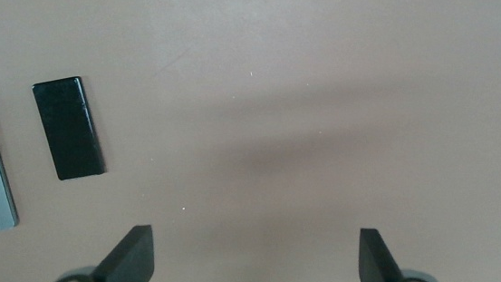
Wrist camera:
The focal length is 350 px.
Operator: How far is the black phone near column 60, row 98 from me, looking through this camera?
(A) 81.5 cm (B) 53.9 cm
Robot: (B)
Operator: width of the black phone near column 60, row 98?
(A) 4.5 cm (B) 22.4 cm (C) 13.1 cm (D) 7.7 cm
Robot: (D)
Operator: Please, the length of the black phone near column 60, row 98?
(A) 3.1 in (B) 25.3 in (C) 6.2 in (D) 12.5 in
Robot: (C)
